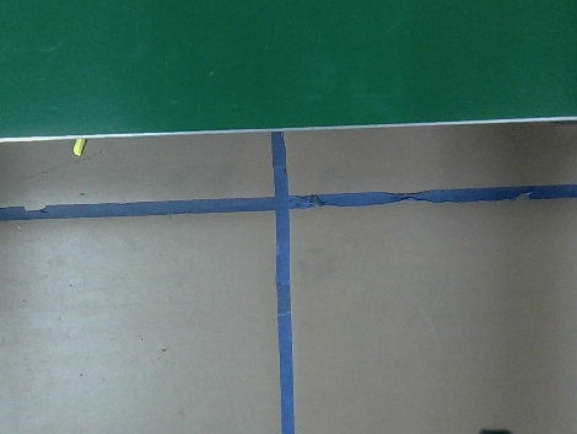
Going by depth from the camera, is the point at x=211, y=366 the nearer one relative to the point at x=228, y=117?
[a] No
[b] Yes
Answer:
[a] No
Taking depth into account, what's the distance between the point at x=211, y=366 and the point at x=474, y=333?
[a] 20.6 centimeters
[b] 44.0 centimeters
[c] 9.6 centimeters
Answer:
[a] 20.6 centimeters
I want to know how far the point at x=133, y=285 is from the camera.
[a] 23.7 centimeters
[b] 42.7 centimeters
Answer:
[b] 42.7 centimeters
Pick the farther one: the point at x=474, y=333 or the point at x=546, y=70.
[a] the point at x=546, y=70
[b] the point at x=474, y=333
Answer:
[b] the point at x=474, y=333
